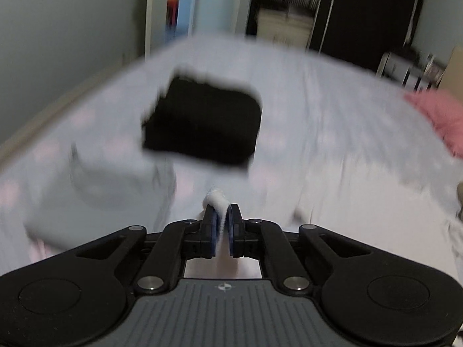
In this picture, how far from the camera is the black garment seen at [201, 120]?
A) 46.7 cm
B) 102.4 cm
A) 46.7 cm
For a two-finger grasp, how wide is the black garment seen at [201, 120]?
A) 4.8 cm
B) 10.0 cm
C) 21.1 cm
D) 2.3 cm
C) 21.1 cm
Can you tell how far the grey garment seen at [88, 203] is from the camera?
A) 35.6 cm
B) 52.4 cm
A) 35.6 cm
